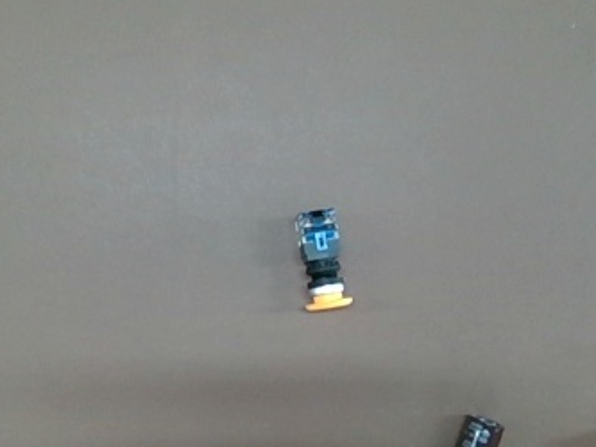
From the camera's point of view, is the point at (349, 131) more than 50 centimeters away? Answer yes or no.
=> yes
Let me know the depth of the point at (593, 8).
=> about 62.3 centimeters
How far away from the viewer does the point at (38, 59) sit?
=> about 57.6 centimeters
